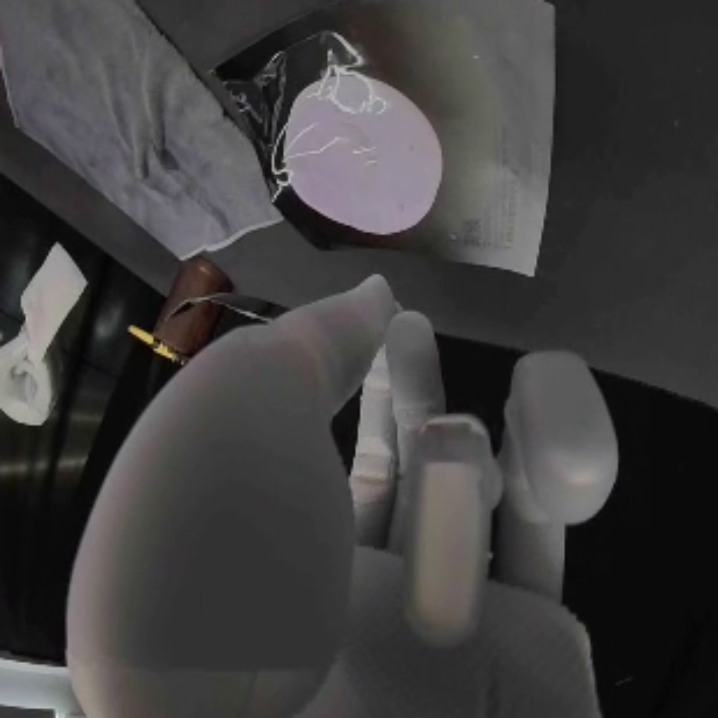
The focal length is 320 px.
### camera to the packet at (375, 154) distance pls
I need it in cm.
15.3

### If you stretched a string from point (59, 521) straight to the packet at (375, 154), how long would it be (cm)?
159.1

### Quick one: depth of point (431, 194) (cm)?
16.0

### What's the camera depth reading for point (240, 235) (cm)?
29.3

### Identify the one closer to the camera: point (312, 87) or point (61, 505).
point (312, 87)

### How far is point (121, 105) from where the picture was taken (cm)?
17.2

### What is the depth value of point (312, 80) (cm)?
13.0

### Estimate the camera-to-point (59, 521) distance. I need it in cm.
86.1

